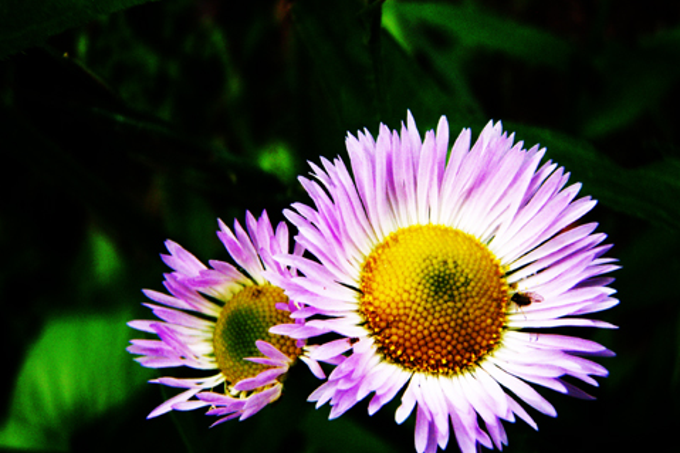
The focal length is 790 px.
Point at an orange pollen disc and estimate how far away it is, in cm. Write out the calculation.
Pixel: (433, 298)
Edge pixels: (385, 239), (481, 358)
Span in the image = sqrt((481 - 385)^2 + (358 - 239)^2) = 153 px
Physical span: about 1.3 cm
Distance = focal length * physical span / span in the image = 790 * 1.3 / 153 = 6.7 cm
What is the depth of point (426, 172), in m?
0.07
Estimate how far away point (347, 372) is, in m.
0.06
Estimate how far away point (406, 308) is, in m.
0.07
